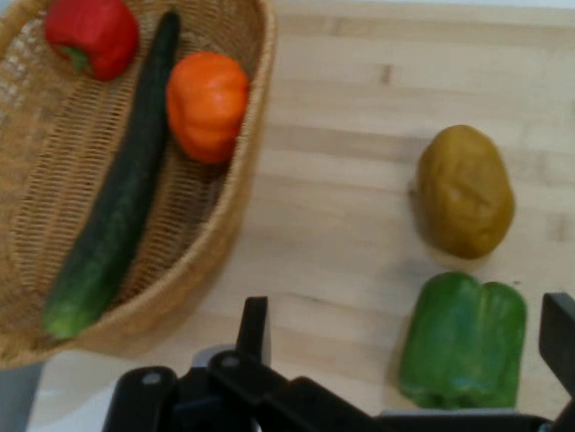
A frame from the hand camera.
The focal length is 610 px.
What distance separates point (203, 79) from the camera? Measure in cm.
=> 44.1 cm
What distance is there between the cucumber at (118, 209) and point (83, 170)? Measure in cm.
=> 13.6 cm
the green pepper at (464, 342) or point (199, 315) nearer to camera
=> The green pepper at (464, 342)
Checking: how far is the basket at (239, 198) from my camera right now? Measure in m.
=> 0.427 m
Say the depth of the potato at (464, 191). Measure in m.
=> 0.389 m
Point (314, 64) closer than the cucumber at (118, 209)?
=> No
